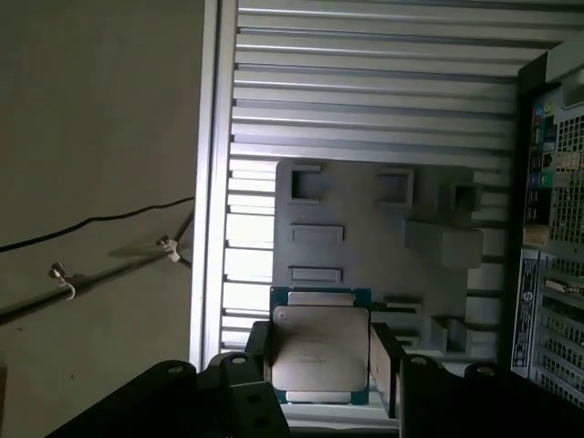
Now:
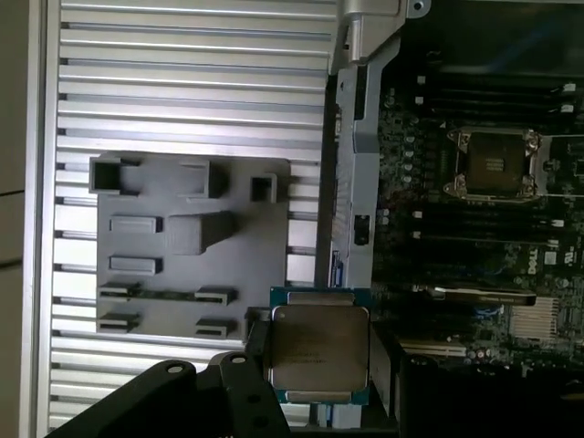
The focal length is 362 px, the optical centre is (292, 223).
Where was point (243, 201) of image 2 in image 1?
[428, 209]
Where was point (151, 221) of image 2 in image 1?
[337, 230]
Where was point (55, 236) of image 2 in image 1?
[225, 246]
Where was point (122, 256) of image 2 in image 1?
[304, 267]
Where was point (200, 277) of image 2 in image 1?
[384, 287]
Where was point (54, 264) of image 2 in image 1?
[224, 275]
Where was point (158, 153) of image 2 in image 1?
[339, 161]
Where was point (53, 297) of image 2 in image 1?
[222, 308]
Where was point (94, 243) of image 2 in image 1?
[269, 253]
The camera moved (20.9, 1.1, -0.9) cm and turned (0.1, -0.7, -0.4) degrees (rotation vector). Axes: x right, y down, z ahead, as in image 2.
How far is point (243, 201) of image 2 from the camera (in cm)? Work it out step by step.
Match in image 1: (428, 209)
Lens distortion: small
Without the rotation = (428, 209) rotated by (-0.1, 0.7, 0.4) degrees = (433, 211)
Disparity in x = 433 - 243 = 190 px
Pixels from centre = 433 - 292 = 141 px
Depth = (focal length * move right - pixels from centre * move ahead) / disparity = (362 * 20.9 - 141 * (-0.9)) / 190 = (7565.8 - (-126.9)) / 190 = 7692.7 / 190 = 40.5 cm
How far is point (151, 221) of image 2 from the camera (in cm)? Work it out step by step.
Match in image 1: (337, 230)
Lens distortion: small
Without the rotation = (337, 230) rotated by (-0.1, 0.7, 0.4) degrees = (341, 231)
Disparity in x = 341 - 151 = 190 px
Pixels from centre = 341 - 292 = 49 px
Depth = (focal length * move right - pixels from centre * move ahead) / disparity = (362 * 20.9 - 49 * (-0.9)) / 190 = (7565.8 - (-44.1)) / 190 = 7609.9 / 190 = 40.1 cm
